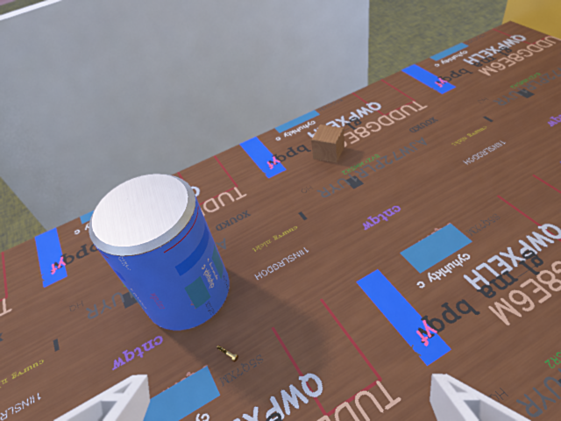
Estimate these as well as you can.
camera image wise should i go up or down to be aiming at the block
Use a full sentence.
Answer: To point straight at the block, the robot's hand shifts in its camera picture up.
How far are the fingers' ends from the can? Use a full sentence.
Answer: From the fingertips, the distance to the can comes to 6.7 inches.
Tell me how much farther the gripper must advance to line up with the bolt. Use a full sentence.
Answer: The approach depth from the fingertips to the bolt is about 7.1 inches.
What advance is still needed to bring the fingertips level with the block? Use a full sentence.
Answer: The forward distance from the fingertips along the approach axis to the block is 13.3 inches.
